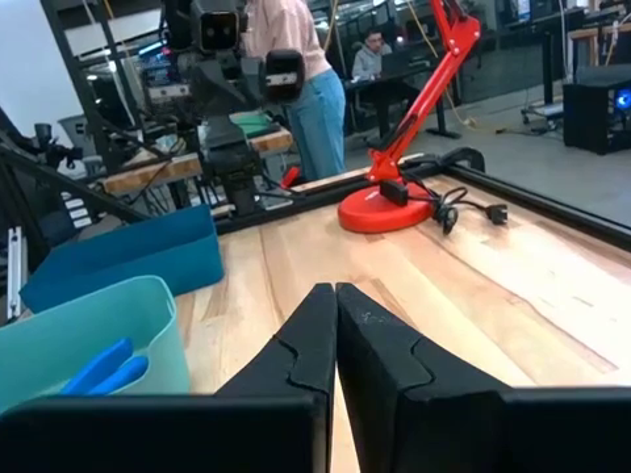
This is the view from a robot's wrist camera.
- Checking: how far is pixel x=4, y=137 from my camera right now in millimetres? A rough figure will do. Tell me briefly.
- 657 mm.
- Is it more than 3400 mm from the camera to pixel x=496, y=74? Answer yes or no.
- Yes
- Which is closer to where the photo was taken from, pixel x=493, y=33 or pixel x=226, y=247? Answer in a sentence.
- That's pixel x=226, y=247.
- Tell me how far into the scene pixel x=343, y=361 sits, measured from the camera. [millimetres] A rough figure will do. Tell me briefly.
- Somewhere near 93 mm.
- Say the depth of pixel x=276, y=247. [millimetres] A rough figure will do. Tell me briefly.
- 643 mm.
